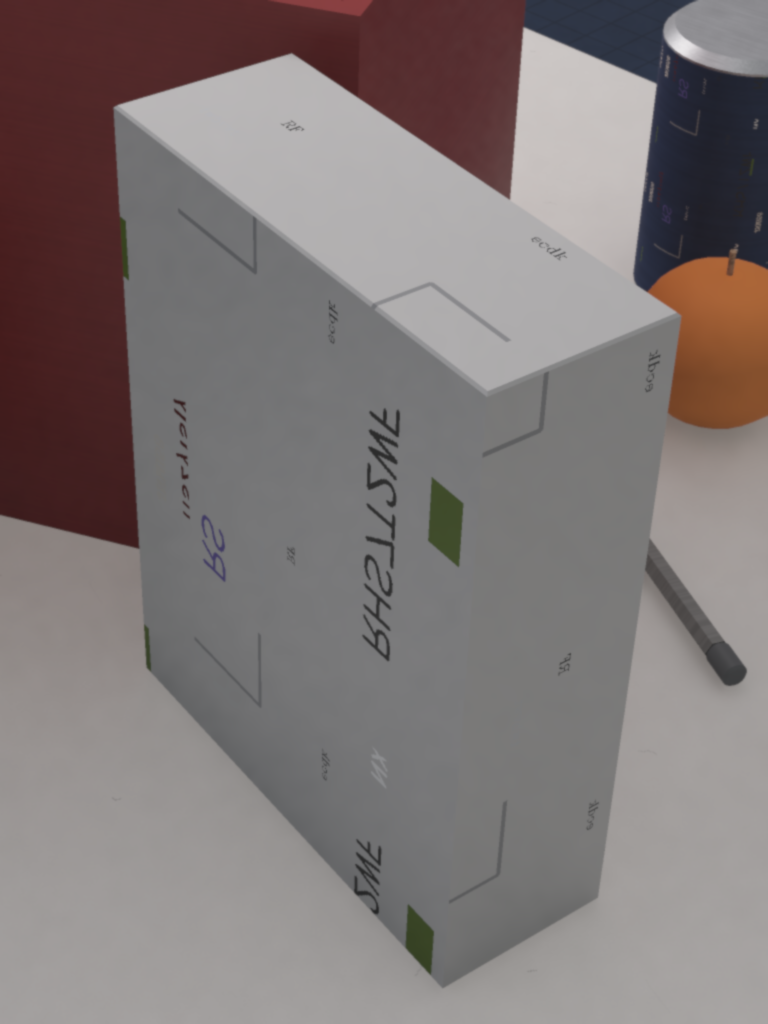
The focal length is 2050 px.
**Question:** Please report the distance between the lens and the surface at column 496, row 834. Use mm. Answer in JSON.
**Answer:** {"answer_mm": 561}

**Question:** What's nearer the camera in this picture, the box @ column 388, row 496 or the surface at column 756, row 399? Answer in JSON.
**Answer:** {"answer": "box @ column 388, row 496"}

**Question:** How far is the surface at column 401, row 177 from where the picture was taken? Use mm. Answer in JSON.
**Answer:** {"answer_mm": 532}

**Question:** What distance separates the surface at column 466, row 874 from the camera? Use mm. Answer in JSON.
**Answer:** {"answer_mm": 562}

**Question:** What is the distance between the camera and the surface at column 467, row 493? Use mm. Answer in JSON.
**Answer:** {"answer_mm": 479}

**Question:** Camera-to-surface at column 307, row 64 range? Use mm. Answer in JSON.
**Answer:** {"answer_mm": 580}

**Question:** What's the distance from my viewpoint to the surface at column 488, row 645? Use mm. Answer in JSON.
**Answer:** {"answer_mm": 510}

